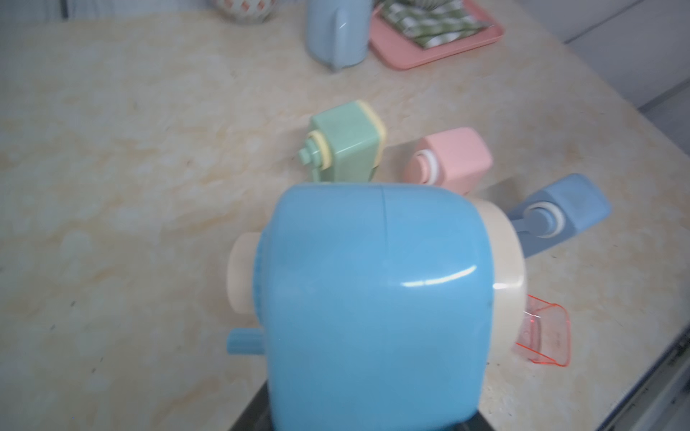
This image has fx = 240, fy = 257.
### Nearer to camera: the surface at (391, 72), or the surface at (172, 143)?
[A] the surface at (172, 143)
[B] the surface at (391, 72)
[A]

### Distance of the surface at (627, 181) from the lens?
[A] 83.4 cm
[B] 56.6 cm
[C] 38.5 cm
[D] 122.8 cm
[C]

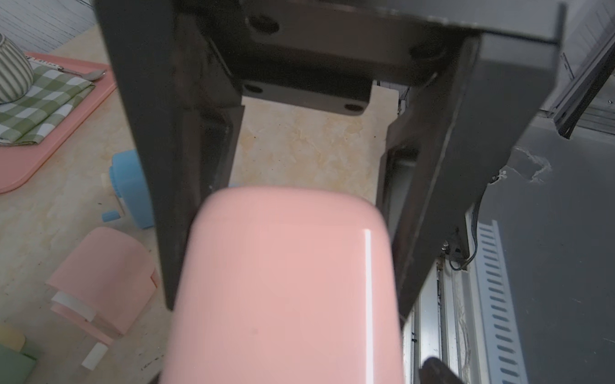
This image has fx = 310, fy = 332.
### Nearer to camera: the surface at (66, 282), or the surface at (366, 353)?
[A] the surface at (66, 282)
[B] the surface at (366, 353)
[B]

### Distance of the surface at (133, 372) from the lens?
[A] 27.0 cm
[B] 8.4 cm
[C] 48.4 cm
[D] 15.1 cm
[A]

